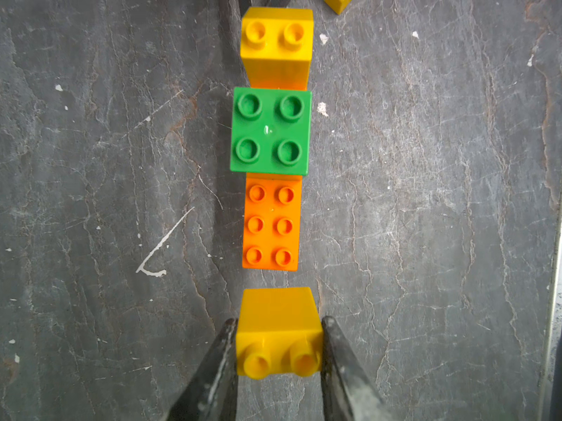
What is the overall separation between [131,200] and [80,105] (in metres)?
0.084

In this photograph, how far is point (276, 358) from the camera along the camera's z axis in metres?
0.084

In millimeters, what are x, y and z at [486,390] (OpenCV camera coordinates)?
(164, 134, 194)

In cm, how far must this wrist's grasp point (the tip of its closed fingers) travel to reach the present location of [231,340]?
2.4

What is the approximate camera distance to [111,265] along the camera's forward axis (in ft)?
0.637

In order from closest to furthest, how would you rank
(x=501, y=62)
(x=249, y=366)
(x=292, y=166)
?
(x=249, y=366) < (x=292, y=166) < (x=501, y=62)

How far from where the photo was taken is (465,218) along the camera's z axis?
0.614 ft

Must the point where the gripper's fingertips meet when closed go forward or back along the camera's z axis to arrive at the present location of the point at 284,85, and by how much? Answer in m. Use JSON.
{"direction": "forward", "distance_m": 0.022}

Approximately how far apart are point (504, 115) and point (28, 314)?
0.413 meters

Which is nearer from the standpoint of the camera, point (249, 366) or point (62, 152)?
point (249, 366)

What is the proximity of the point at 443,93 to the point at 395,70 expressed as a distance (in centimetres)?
4.2

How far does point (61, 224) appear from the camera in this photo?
19.3 centimetres

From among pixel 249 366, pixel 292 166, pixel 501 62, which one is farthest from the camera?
pixel 501 62

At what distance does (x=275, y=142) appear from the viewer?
107 millimetres

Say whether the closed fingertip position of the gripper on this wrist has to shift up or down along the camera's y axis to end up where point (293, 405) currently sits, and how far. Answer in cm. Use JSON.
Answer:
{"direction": "down", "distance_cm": 10.1}

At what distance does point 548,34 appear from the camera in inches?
7.03

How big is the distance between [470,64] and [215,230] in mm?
235

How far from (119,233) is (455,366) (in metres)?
0.289

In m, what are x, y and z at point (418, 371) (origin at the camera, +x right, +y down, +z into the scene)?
(0.110, 0.121, 0.194)

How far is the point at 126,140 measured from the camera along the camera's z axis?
0.619 ft

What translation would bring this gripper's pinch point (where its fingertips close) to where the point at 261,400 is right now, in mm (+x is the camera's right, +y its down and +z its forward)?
(-15, 98, 101)

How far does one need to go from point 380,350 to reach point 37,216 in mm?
298

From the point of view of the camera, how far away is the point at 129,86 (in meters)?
0.186

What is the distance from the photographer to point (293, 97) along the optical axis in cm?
10.3

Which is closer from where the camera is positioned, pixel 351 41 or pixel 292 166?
pixel 292 166

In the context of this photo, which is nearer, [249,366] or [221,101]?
[249,366]

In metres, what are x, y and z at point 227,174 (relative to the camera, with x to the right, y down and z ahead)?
(-0.043, -0.028, 0.189)
